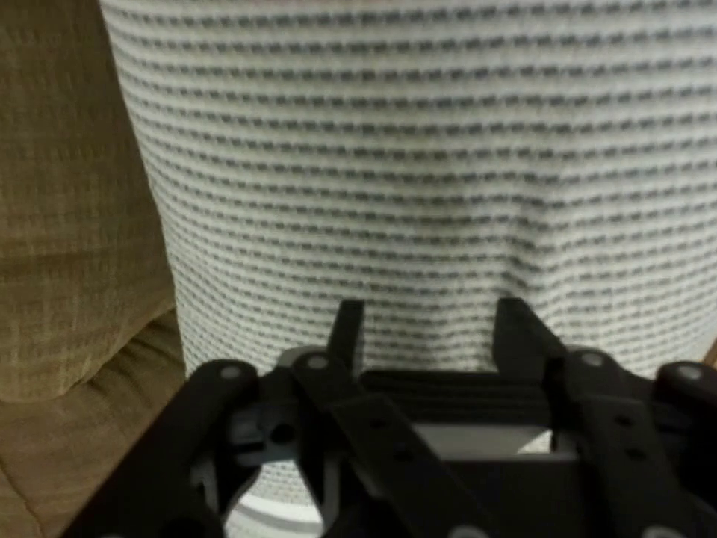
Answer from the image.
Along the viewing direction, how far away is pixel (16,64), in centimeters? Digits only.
30.6
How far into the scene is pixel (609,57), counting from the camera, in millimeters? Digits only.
143
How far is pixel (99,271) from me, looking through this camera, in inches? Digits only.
16.1
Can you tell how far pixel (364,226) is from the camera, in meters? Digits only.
0.174
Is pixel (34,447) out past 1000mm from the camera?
no
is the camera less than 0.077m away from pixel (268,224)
no
